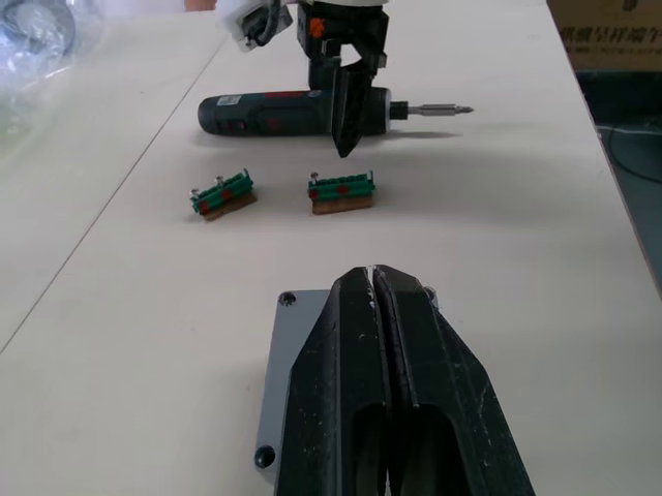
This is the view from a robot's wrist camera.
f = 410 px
farther target (the spot at 41,80, the spot at 628,259) - The spot at 41,80
the spot at 289,342 camera range - 17.8 centimetres
the spot at 276,366 z-depth - 17.3 centimetres
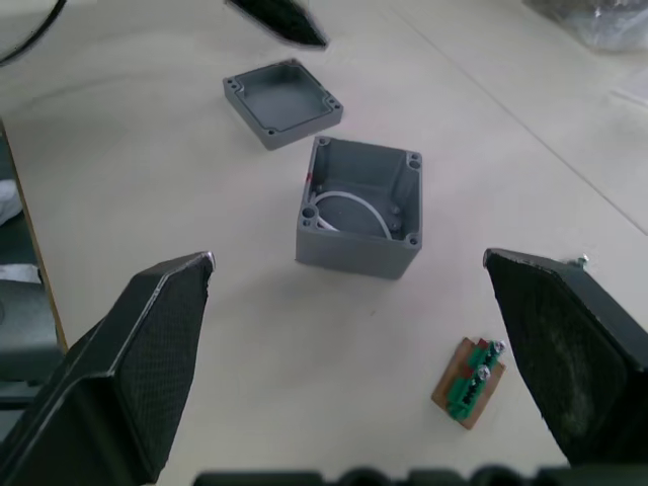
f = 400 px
farther target (the spot at 568,318, the spot at 404,321) - The spot at 404,321
the spot at 150,360 camera range - 6.9 centimetres
the spot at 621,327 z-depth - 6.3 centimetres
